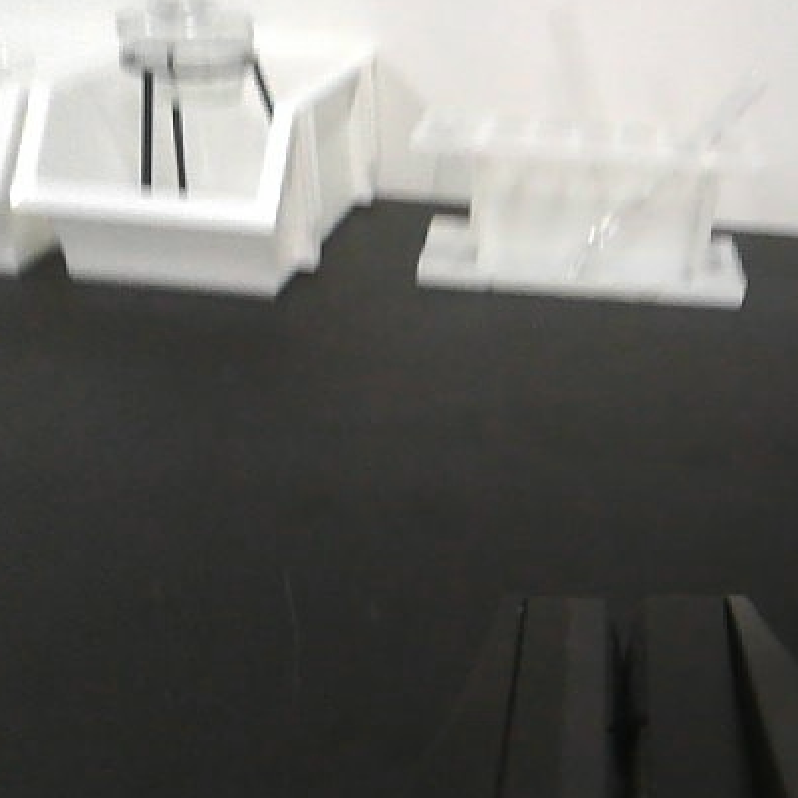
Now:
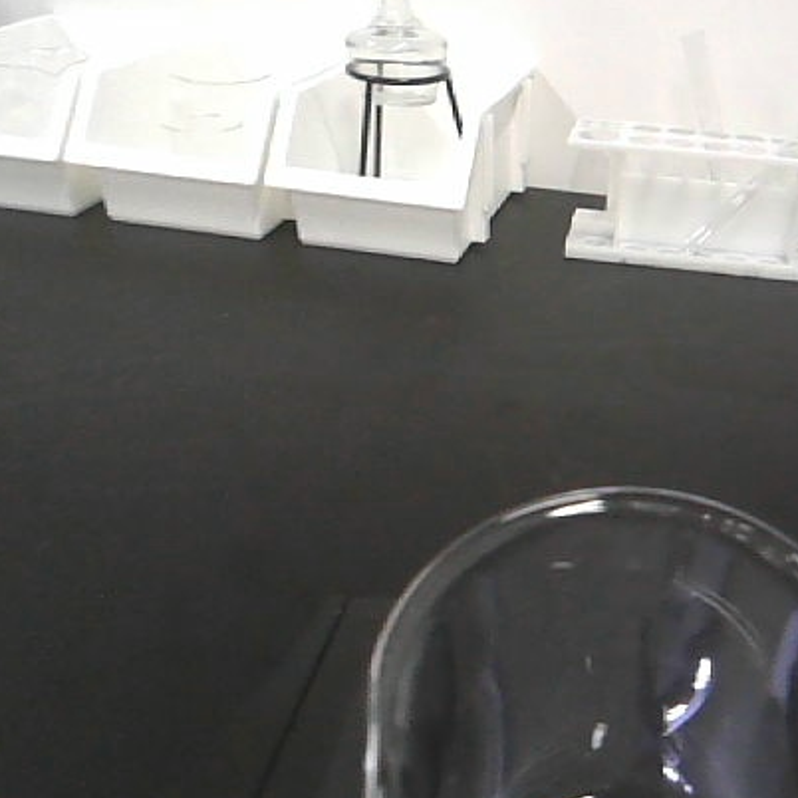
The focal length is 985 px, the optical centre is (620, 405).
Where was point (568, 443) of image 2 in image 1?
[402, 554]
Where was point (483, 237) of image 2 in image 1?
[311, 264]
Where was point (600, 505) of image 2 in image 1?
moved
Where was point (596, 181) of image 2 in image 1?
[462, 188]
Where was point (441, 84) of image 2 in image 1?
[249, 71]
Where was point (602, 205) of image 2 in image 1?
[466, 218]
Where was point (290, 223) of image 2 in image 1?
[56, 254]
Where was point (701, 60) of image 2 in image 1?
[578, 41]
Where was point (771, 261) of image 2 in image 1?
[670, 282]
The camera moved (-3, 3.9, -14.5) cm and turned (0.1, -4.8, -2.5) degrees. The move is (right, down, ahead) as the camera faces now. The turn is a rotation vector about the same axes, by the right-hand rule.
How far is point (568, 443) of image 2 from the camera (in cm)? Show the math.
Same point in image 1: (402, 554)
Lens distortion: small
Corrected for the turn = (402, 554) rotated by (-0.1, 4.8, 2.5) degrees = (481, 546)
Parallax in y = 546 - 443 = 103 px
Pixels from centre = 546 - 405 = 141 px
Depth = (focal length * move down - pixels from centre * move ahead) / parallax = (985 * 3.9 - 141 * (-14.5)) / 103 = (3841.5 - (-2044.5)) / 103 = 5886 / 103 = 57.1 cm
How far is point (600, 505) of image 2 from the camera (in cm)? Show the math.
Same point in image 1: it moved, so can't triangulate
Depth ≈ 12.0 cm
